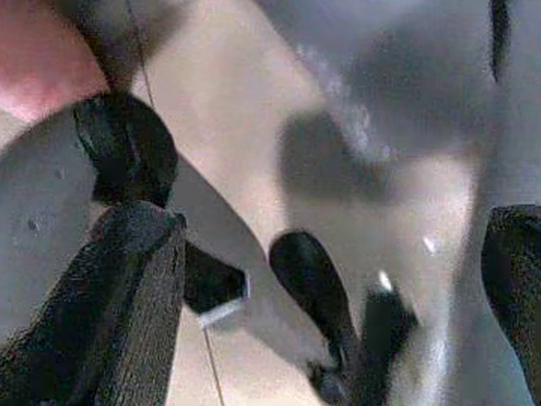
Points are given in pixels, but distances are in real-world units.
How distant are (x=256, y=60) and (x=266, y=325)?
32.4 centimetres

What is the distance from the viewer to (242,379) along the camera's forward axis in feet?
2.299

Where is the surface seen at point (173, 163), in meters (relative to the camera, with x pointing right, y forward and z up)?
(-0.070, 0.441, 0.028)

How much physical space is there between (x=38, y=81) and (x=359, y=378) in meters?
0.611

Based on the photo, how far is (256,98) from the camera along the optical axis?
27.04 inches

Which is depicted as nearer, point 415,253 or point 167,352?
point 167,352

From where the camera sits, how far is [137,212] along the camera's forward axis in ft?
0.307

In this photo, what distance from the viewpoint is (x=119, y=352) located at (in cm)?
6.9

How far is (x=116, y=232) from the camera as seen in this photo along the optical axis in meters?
0.086

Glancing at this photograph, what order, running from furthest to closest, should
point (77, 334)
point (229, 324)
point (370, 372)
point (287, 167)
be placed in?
point (287, 167) > point (229, 324) > point (370, 372) > point (77, 334)

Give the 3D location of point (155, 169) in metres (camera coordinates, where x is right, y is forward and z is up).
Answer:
(-0.078, 0.418, 0.023)

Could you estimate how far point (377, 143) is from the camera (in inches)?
21.64

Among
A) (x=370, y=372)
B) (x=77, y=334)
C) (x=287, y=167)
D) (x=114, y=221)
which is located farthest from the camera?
(x=287, y=167)

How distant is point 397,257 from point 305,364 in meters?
0.141

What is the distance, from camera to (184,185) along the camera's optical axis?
1.464 ft

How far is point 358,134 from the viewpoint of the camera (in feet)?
1.777

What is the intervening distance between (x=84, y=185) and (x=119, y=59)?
17.78 inches

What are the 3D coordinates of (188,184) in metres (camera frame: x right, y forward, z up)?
(-0.060, 0.453, 0.014)

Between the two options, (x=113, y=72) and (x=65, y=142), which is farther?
(x=113, y=72)

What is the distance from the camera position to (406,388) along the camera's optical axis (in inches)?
5.92

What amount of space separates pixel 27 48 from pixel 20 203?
0.383 m

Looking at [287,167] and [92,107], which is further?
[287,167]

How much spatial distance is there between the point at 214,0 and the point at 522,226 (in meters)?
0.680
